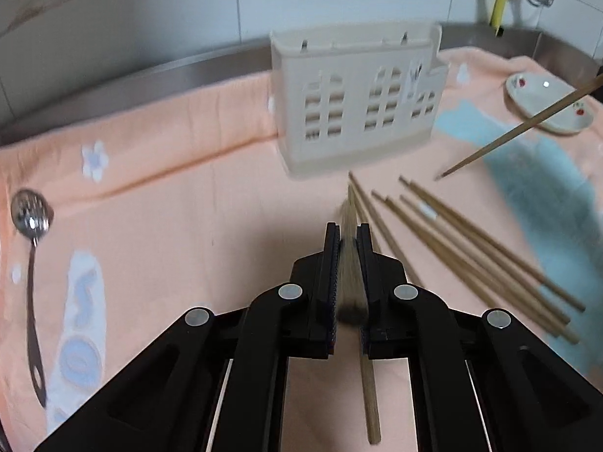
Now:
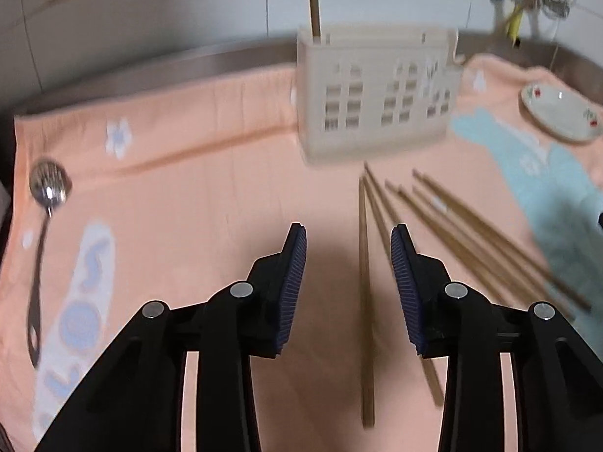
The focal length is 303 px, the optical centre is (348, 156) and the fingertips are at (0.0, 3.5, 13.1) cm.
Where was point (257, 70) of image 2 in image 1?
[232, 80]
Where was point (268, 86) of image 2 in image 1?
[244, 95]
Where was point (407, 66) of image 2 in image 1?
[390, 71]
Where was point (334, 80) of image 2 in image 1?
[314, 89]
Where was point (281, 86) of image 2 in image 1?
[258, 95]
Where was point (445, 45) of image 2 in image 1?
[429, 46]
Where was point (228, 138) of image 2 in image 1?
[206, 154]
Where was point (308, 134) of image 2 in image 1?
[289, 146]
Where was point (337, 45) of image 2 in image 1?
[314, 52]
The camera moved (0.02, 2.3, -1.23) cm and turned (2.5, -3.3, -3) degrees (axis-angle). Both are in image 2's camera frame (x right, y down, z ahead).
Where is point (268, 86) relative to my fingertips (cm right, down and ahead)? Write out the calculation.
Same point in image 1: (244, 95)
Lens distortion: small
Without the rotation = (244, 95) rotated by (-2.5, 3.3, 3) degrees = (267, 105)
Parallax in y = 105 - 86 = 19 px
Pixels from centre = 105 - 156 = -51 px
Depth = (focal length * move down - pixels from centre * move ahead) / parallax = (303 * 2.3 - (-51) * (-1.23)) / 19 = (696.9 - 62.73) / 19 = 634.17 / 19 = 33.4 cm
Right of the camera ~ -9.2 cm
Down from the camera ~ -8.0 cm
From the fingertips = (right, down, depth) - fingertips = (-9.2, -8.0, 33.4) - (0.0, 3.5, 13.1) = (-9.2, -11.5, 20.3) cm
If I closed now, would that point be between the fingertips? no
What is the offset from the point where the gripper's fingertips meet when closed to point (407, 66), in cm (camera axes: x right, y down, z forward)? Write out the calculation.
Same point in image 1: (390, 71)
Lens distortion: small
Without the rotation = (390, 71) rotated by (-2.5, 3.3, 3) degrees = (411, 87)
Parallax in y = 87 - 66 = 21 px
Pixels from centre = 87 - 156 = -69 px
Depth = (focal length * move down - pixels from centre * move ahead) / parallax = (303 * 2.3 - (-69) * (-1.23)) / 21 = (696.9 - 84.87) / 21 = 612.03 / 21 = 29.1 cm
Right of the camera ~ 6.0 cm
Down from the camera ~ -9.0 cm
From the fingertips = (right, down, depth) - fingertips = (6.0, -9.0, 29.1) - (0.0, 3.5, 13.1) = (6.0, -12.5, 16.0) cm
If I closed now, would that point be between the fingertips? no
